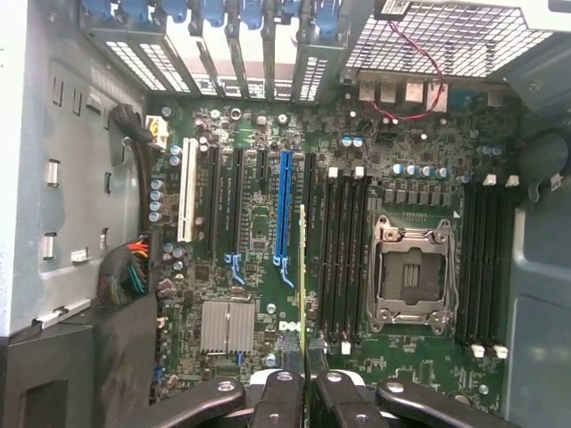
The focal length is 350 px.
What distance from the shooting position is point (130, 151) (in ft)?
0.890

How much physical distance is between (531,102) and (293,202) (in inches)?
7.80

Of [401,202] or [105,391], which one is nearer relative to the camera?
[105,391]

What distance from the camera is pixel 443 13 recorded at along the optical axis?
191 millimetres

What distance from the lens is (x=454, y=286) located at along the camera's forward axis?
1.013ft

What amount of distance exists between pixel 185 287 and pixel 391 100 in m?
0.238

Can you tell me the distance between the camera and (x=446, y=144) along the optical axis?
0.311 meters

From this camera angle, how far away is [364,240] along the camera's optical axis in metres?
0.307

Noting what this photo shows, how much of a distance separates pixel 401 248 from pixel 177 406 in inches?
10.16

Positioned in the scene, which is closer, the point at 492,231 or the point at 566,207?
the point at 566,207

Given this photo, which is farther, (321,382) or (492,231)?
(492,231)

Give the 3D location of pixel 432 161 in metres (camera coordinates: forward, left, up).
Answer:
(0.311, -0.131, 0.050)

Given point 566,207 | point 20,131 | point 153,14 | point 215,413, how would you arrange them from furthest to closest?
point 566,207, point 153,14, point 20,131, point 215,413

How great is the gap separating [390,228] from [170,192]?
0.193 metres

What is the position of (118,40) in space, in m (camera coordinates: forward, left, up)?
(0.205, 0.098, 0.105)

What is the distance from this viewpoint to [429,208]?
0.311m

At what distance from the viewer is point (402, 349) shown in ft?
1.022

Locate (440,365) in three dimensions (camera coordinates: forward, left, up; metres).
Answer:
(0.313, -0.140, -0.132)

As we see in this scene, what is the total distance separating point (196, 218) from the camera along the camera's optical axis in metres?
0.302

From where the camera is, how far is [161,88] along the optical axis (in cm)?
28.4

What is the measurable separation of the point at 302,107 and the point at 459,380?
0.282 metres

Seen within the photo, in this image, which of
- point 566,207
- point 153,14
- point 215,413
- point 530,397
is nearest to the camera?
point 215,413

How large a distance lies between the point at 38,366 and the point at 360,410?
16.4 centimetres
